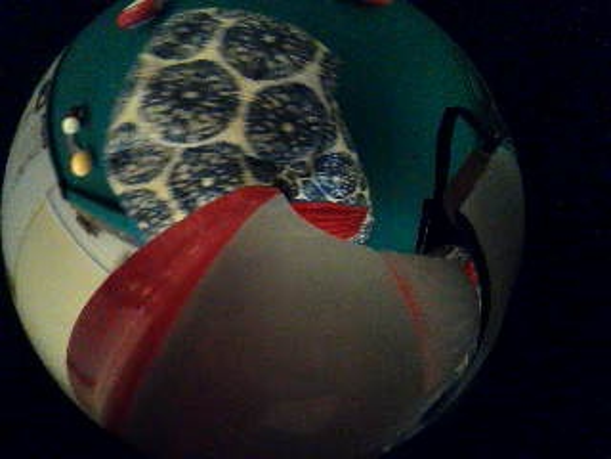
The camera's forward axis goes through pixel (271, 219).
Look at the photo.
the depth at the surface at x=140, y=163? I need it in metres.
0.059 m
